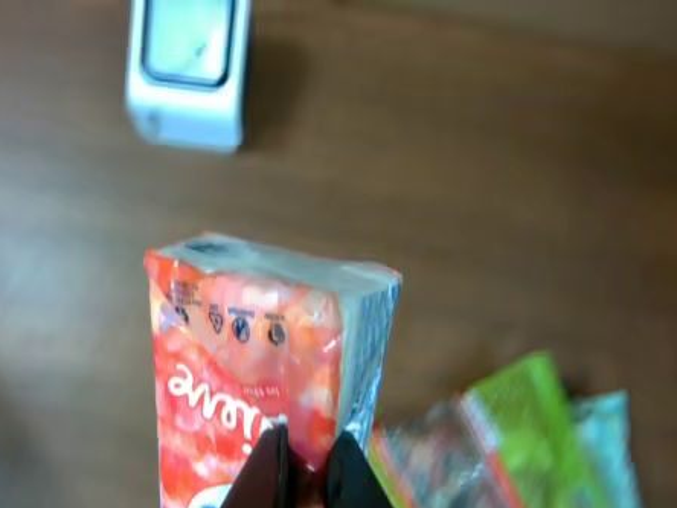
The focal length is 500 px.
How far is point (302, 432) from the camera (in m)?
0.086
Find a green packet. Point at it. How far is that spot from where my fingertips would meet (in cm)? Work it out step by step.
Where the fingertips would meet: at (308, 453), depth ≈ 9.5 cm
Green packet: at (516, 405), depth ≈ 37.9 cm
Ahead = object depth − fingertip depth = 37.9 − 9.5 = 28.4 cm
Right of the fingertips ≈ 15.9 cm
Down from the fingertips ≈ 6.8 cm
Straight-line distance = √(ahead² + right² + down²) = √(28.4² + 15.9² + 6.8²) = 33.3 cm
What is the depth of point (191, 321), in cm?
9.8
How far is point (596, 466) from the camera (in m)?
0.373
